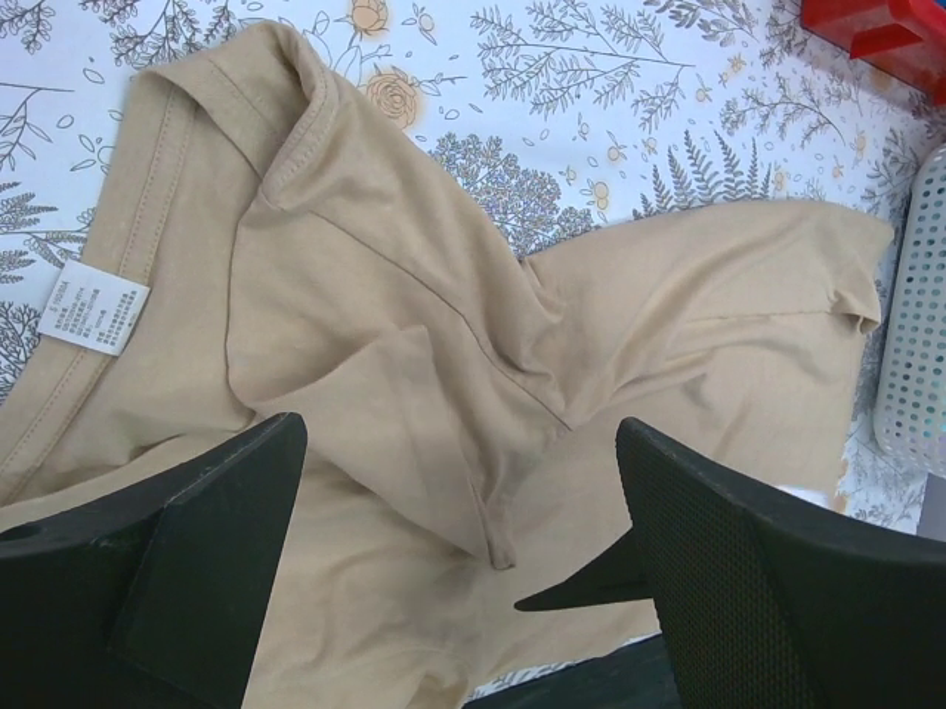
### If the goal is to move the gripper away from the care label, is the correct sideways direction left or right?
Right.

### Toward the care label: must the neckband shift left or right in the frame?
Left.

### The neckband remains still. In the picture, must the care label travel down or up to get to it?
Up.

